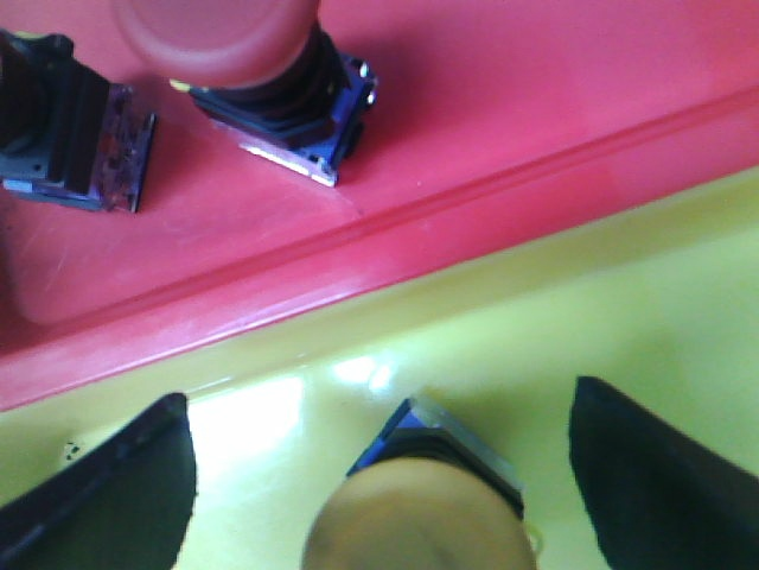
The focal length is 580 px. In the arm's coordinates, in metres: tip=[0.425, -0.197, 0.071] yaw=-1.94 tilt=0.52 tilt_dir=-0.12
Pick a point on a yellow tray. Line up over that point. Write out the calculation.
Yellow tray: pixel (638, 299)
Spot straight below the gripper: (390, 431)
Gap right in the picture ≈ 0.064 m
Gap up in the picture ≈ 0.029 m
Picture right, in the arm's axes = (cos(yaw), sin(yaw)) = (cos(-1.94), sin(-1.94)) = (-0.361, -0.933)
Picture up, in the arm's axes = (-sin(yaw), cos(yaw)) = (0.933, -0.361)
Move = gap right * picture right + gap up * picture up = 0.064 * (-0.361, -0.933) + 0.029 * (0.933, -0.361) = (0.004, -0.070) m
Goal = tip + move = (0.425, -0.197) + (0.004, -0.070) = (0.429, -0.267) m
Distance to move = sqrt(0.004^2 + (-0.070)^2) = 0.070 m
Lined up already (within 0.02 m)? 0.070 >= 0.02, so no
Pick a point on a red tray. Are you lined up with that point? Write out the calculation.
Red tray: pixel (528, 119)
Spot straight below the gripper: (390, 431)
Gap right in the picture ≈ 0.037 m
Gap up in the picture ≈ 0.083 m
Picture right, in the arm's axes = (cos(yaw), sin(yaw)) = (cos(-1.94), sin(-1.94)) = (-0.361, -0.933)
Picture up, in the arm's axes = (-sin(yaw), cos(yaw)) = (0.933, -0.361)
Move = gap right * picture right + gap up * picture up = 0.037 * (-0.361, -0.933) + 0.083 * (0.933, -0.361) = (0.064, -0.064) m
Goal = tip + move = (0.425, -0.197) + (0.064, -0.064) = (0.489, -0.261) m
Distance to move = sqrt(0.064^2 + (-0.064)^2) = 0.091 m
Lined up (within 0.02 m)? 0.091 >= 0.02, so no
